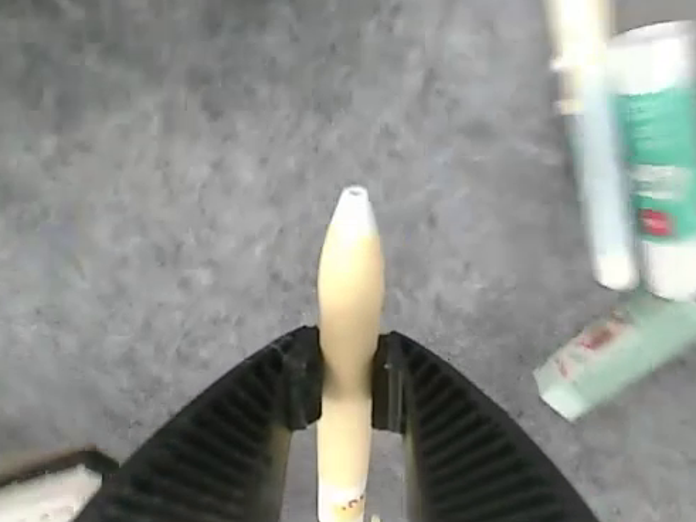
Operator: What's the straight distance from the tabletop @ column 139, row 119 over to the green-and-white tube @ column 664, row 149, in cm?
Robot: 15.7 centimeters
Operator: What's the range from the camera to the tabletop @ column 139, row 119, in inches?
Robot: 8.0 inches
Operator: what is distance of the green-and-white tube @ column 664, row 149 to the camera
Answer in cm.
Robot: 17.7 centimeters
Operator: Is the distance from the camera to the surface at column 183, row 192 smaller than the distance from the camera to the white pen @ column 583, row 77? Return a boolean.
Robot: false
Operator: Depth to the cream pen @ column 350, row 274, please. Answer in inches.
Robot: 4.7 inches
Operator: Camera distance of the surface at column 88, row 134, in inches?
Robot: 8.1 inches
